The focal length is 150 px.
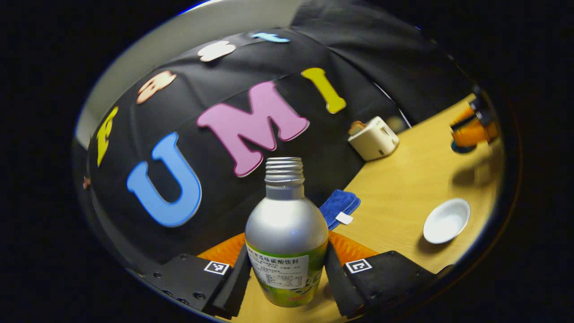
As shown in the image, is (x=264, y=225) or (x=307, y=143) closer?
(x=264, y=225)

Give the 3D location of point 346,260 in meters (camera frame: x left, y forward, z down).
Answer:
(-0.042, 0.072, 0.077)

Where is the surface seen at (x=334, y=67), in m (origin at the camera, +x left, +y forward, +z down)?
(-0.322, 0.719, -0.735)

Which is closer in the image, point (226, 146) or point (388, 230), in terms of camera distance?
point (388, 230)

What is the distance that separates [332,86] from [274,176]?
2.761 feet

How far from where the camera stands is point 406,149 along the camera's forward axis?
0.484 metres

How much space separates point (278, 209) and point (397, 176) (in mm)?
508

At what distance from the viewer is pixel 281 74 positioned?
592 mm

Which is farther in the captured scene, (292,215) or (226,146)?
(226,146)

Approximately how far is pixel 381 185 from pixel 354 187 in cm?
16.9

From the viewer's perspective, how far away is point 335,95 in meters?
0.686

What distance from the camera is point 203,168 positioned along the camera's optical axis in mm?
445

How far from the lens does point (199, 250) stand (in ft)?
1.282

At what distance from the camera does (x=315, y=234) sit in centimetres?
8.5

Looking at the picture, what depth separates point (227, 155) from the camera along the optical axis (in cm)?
47.6

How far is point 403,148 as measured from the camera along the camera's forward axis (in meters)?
0.517

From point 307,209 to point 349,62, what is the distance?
1187 millimetres

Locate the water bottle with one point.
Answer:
(286, 233)
